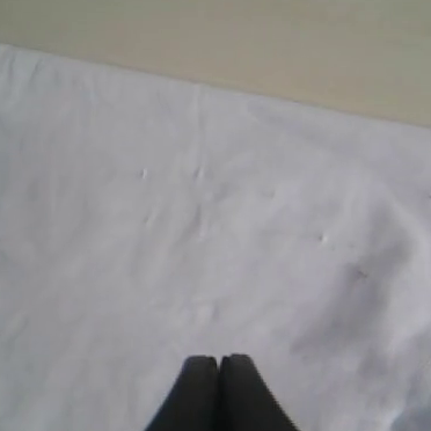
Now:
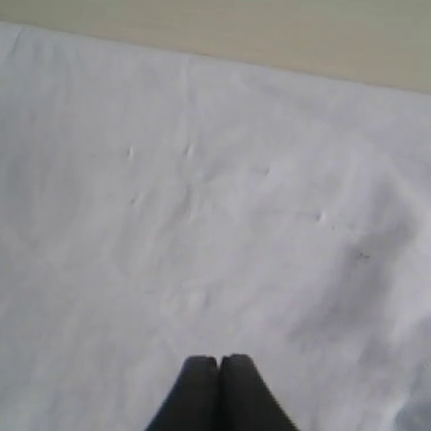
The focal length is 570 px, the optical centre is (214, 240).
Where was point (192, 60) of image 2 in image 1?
[204, 90]
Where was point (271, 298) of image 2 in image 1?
[276, 313]
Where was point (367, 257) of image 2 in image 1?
[366, 276]
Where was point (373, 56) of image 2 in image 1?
[372, 91]
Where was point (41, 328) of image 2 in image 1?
[55, 338]
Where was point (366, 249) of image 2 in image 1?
[365, 269]
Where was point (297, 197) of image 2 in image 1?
[301, 219]
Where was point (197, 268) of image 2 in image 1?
[206, 283]
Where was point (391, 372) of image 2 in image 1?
[387, 383]
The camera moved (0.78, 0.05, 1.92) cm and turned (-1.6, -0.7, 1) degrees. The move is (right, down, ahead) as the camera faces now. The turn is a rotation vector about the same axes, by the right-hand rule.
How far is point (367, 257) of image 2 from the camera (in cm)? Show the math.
Match in image 1: (366, 276)
Lens distortion: small
With the camera's turn undone = (366, 276) rotated by (1.6, 0.7, -1) degrees = (374, 257)
Parallax in x = 374 - 367 = 7 px, too small to triangulate
Depth ≈ 24.8 cm
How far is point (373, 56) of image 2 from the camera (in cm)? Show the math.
Match in image 1: (372, 91)
Lens distortion: small
With the camera's turn undone = (372, 91) rotated by (1.6, 0.7, -1) degrees = (378, 70)
Parallax in y = 70 - 56 = 14 px
Pixels from centre = 70 - 240 = -170 px
Depth = (focal length × move down - pixels from centre × move ahead) / parallax = (570 × 0.05 - (-170) × 1.92) / 14 = (28.5 - (-326.4)) / 14 = 354.9 / 14 = 25.3 cm
